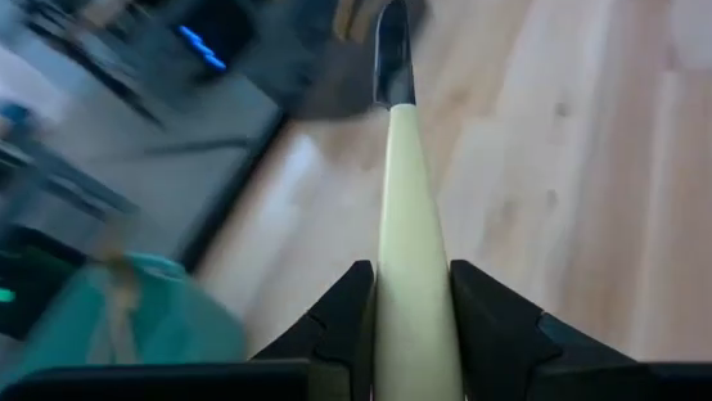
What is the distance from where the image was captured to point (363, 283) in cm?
9.0

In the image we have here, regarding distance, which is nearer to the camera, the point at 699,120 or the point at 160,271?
the point at 699,120

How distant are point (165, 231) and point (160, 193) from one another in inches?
16.77

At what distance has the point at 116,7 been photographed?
2.771 metres

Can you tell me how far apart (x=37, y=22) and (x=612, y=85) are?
11.797ft

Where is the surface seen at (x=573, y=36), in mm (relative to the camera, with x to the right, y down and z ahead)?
(173, -130, 323)

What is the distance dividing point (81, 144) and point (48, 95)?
0.431 m

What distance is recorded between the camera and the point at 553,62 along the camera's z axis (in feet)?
1.046

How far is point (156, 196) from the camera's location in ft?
8.630

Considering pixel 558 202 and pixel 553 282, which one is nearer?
pixel 553 282

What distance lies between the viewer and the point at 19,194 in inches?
91.09

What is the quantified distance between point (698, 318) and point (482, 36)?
0.297m

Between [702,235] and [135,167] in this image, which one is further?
[135,167]

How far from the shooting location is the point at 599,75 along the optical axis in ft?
0.939

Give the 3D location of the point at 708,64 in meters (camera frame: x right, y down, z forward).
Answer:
(0.217, -0.084, 0.246)

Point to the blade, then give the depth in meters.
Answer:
(391,52), 0.159 meters

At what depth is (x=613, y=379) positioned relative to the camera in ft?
0.139

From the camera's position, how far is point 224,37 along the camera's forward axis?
3066 millimetres

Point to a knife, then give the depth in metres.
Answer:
[401,193], 0.113 metres
